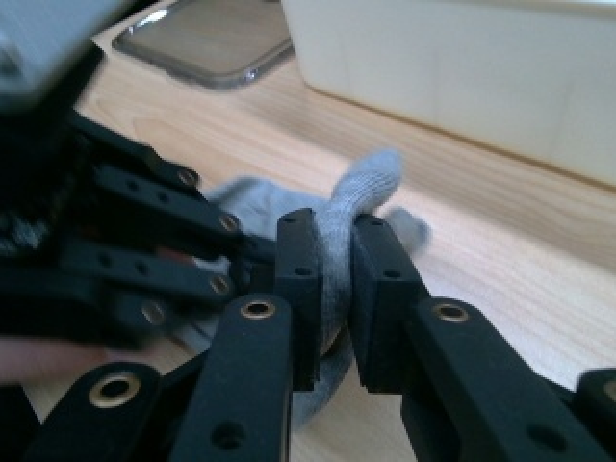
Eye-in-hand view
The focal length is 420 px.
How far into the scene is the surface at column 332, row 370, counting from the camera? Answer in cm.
Close to 10.3 centimeters.
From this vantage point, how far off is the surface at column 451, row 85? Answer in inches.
Approximately 7.7 inches.
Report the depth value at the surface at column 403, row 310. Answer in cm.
7.6 centimeters or so.
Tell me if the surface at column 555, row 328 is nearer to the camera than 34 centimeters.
yes
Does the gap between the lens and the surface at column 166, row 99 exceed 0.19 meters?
yes
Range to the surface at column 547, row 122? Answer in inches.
About 6.9 inches from the camera.
